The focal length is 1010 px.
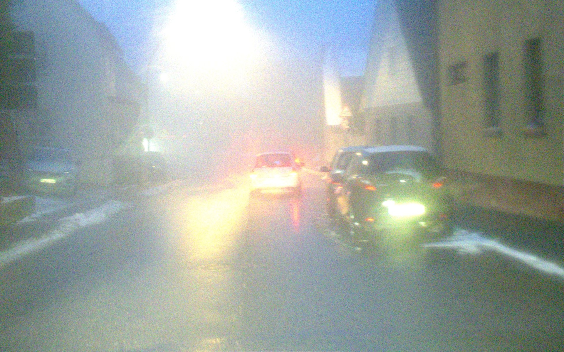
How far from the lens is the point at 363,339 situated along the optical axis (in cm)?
812

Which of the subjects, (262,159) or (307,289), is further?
(262,159)

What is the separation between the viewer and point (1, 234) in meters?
19.7

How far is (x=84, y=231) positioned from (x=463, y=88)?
902 centimetres

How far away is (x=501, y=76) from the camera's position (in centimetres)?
1995

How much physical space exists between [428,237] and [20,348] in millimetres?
8632

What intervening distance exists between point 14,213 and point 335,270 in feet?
37.0

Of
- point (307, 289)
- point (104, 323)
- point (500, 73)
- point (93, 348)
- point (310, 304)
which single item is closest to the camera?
point (93, 348)

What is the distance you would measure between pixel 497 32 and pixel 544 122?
3.00 meters

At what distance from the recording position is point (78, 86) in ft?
137

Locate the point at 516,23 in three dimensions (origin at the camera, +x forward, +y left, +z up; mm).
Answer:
(18297, -4302, 2693)

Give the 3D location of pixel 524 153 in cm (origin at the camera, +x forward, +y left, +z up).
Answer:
(1810, -439, 33)

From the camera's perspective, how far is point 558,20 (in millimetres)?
15828

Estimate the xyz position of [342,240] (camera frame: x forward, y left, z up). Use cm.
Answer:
(1648, -103, -110)

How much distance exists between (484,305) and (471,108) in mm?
12981

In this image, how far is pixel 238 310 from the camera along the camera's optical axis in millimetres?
9762

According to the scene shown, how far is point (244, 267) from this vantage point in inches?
524

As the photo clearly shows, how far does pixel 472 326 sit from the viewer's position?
844 cm

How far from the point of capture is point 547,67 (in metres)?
17.1

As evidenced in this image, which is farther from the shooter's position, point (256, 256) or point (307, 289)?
point (256, 256)

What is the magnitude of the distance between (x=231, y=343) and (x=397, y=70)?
26.4 metres

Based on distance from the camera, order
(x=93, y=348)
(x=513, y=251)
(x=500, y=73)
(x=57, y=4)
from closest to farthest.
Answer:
(x=93, y=348)
(x=513, y=251)
(x=500, y=73)
(x=57, y=4)
